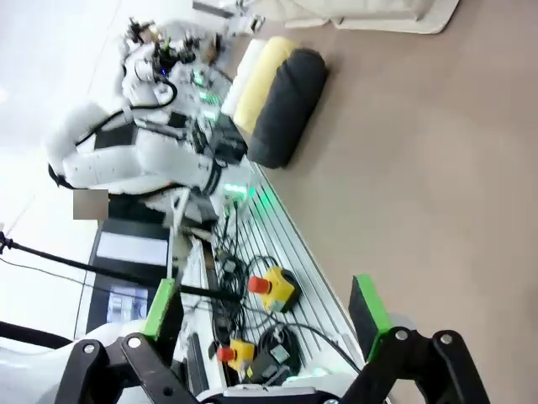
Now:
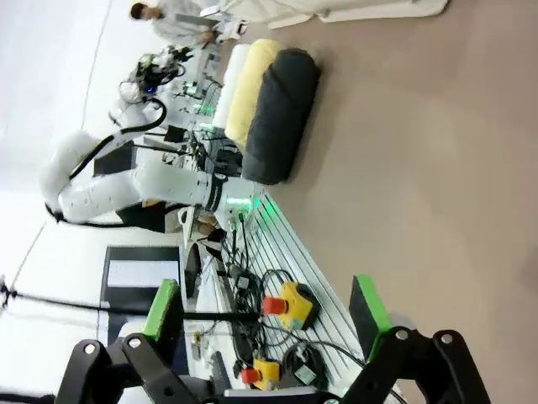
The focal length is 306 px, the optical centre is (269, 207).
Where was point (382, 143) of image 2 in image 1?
[375, 138]
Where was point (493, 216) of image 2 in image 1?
[461, 202]
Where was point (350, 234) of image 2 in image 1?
[337, 214]
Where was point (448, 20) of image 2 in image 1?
[446, 40]
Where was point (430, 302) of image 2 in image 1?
[402, 273]
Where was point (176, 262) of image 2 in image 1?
[166, 241]
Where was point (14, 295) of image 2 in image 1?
[11, 245]
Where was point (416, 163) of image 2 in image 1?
[401, 156]
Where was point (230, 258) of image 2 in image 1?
[220, 243]
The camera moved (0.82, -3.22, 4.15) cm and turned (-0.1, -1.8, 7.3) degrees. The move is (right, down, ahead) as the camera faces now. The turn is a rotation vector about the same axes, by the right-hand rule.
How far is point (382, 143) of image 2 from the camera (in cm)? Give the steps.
Match in image 1: (375, 138)
Lens distortion: too large to triangulate
Estimated depth: about 29.5 cm
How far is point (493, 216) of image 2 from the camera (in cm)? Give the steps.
Match in image 1: (461, 202)
Lens distortion: too large to triangulate
Estimated depth: about 17.5 cm
